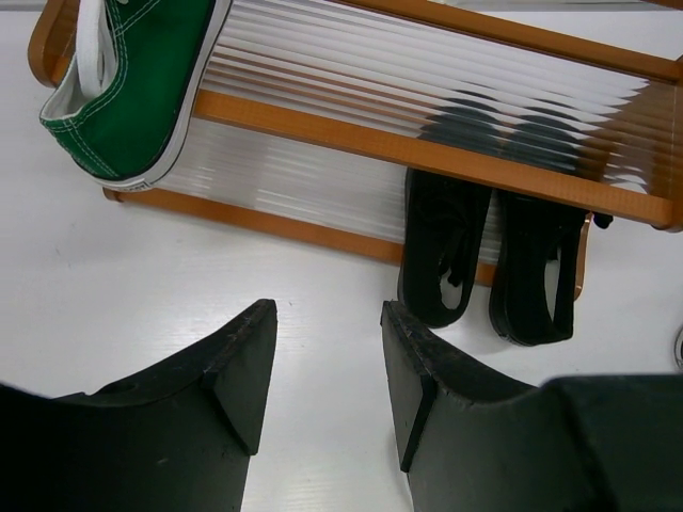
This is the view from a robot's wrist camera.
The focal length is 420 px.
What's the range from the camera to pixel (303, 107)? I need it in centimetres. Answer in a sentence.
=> Seen from the camera, pixel (303, 107) lies at a depth of 33.6 cm.
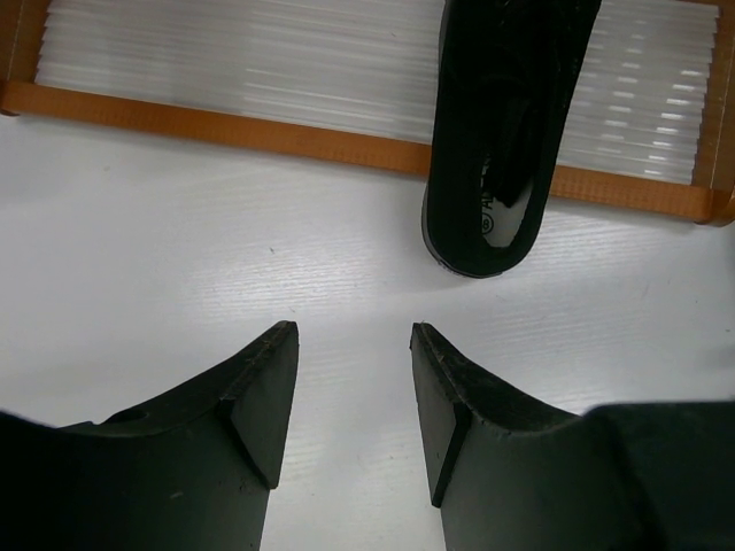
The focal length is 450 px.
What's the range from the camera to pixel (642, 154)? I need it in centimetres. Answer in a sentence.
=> Seen from the camera, pixel (642, 154) lies at a depth of 29.7 cm.
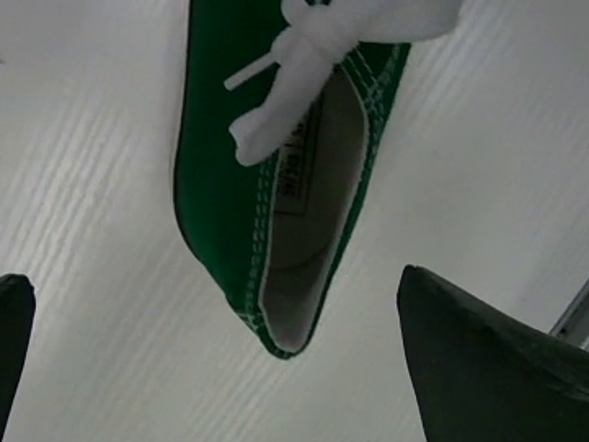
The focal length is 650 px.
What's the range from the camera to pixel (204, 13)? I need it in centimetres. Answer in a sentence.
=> Seen from the camera, pixel (204, 13) lies at a depth of 20.5 cm.
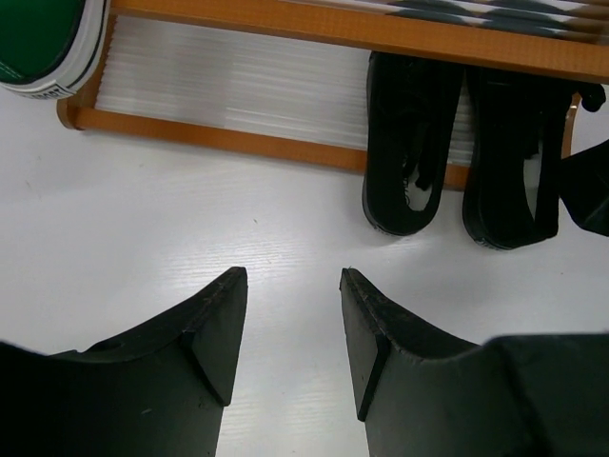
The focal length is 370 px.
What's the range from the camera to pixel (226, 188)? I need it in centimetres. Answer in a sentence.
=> Seen from the camera, pixel (226, 188) lies at a depth of 38.4 cm.
